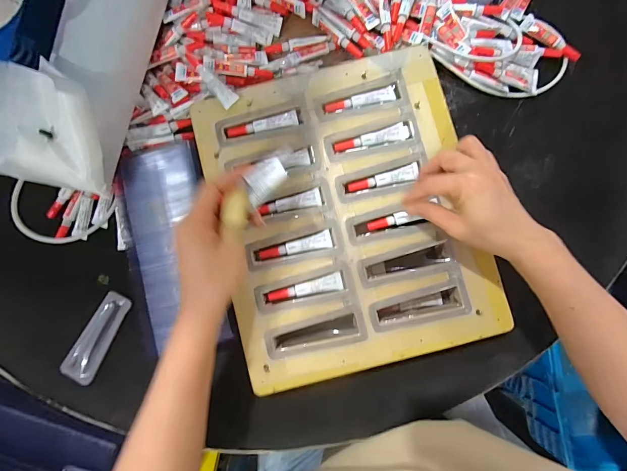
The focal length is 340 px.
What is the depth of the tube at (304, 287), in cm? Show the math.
Edges: (265, 302), (343, 279)
Actual size ≈ 9.1 cm
Size in the image = √((343 - 265)² + (302 - 279)²) = 81 px
Distance from the camera = focal length × actual size / size in the image = 340 × 9.1 / 81 = 38.2 cm
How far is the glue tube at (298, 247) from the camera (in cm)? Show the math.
Edges: (253, 253), (332, 238)
Actual size ≈ 9.1 cm
Size in the image = √((332 - 253)² + (253 - 238)²) = 80 px
Distance from the camera = focal length × actual size / size in the image = 340 × 9.1 / 80 = 38.7 cm
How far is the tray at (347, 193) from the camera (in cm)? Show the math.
Edges: (307, 72), (384, 365)
Actual size ≈ 34.8 cm
Size in the image = √((384 - 307)² + (365 - 72)²) = 303 px
Distance from the camera = focal length × actual size / size in the image = 340 × 34.8 / 303 = 39.0 cm
